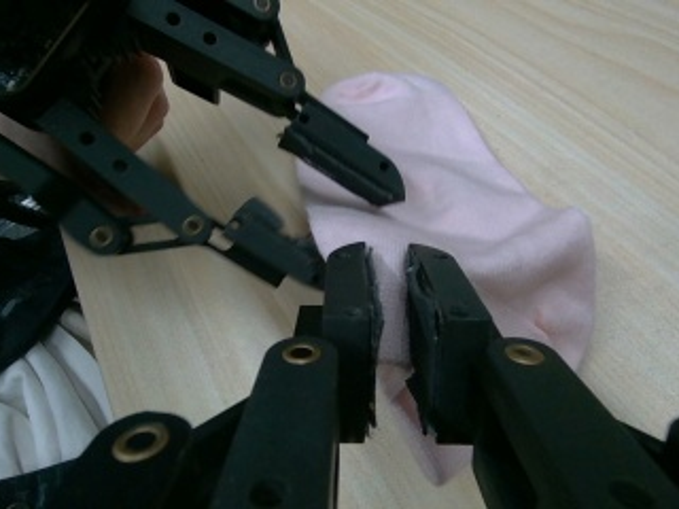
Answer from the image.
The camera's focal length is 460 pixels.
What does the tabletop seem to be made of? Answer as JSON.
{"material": "wood or wood-look laminate"}
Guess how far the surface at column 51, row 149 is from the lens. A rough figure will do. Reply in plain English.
Its depth is about 0.13 m.
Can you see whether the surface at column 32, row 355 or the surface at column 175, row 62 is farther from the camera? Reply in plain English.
The farther one is the surface at column 32, row 355.
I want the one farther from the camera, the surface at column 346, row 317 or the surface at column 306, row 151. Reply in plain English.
I think the surface at column 306, row 151.
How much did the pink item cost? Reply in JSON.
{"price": null, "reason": "can't tell from the photo"}
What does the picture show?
Two black grippers are at a piece of soft pink fabric, which looks like a sock, on a light wood-grain surface.
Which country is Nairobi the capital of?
Kenya
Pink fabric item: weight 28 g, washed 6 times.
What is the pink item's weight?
The pink item weighs 28 g.
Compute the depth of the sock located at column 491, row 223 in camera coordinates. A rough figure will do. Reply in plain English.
That's 0.13 m.
